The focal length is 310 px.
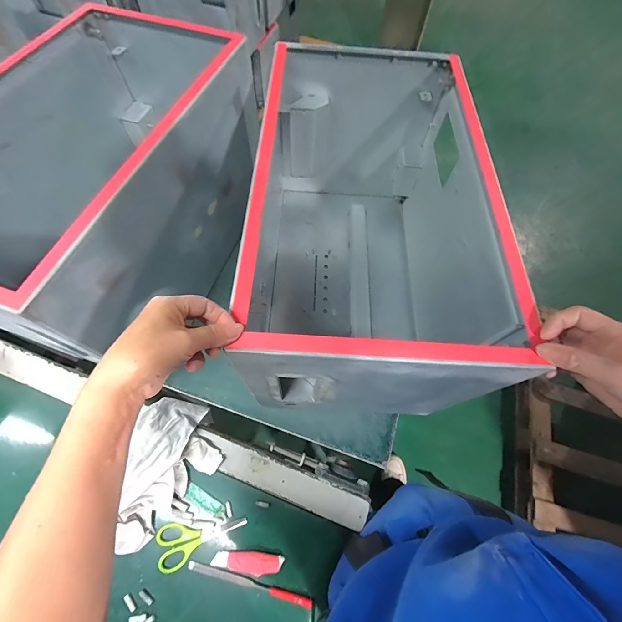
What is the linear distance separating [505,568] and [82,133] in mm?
860

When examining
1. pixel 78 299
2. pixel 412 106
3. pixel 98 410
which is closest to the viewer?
pixel 98 410

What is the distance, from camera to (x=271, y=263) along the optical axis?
0.683 metres

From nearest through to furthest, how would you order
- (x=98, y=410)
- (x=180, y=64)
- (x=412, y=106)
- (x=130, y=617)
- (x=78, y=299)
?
(x=98, y=410), (x=78, y=299), (x=130, y=617), (x=412, y=106), (x=180, y=64)

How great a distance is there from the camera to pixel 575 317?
0.288m

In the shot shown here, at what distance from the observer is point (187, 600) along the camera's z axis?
0.437 metres

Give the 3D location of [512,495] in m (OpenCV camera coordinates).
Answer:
(0.780, 0.713, 1.199)

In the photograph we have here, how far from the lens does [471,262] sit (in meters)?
0.420

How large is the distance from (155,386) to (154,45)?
0.702m

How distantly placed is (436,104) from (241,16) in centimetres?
141.6

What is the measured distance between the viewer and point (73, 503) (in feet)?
0.596

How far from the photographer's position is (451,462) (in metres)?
1.243

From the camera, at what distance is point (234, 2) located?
1.384 meters

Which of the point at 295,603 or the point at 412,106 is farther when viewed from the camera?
the point at 412,106

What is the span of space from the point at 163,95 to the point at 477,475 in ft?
5.190

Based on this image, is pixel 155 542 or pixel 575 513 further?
pixel 575 513

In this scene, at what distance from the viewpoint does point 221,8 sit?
1.414m

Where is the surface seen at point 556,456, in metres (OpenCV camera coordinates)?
(0.877, 0.519, 1.110)

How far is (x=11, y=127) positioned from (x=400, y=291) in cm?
73.6

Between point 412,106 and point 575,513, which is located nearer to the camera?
point 412,106

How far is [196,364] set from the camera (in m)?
0.254

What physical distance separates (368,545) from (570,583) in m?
0.242

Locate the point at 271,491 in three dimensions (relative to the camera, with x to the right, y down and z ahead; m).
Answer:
(-0.062, 0.286, 0.492)
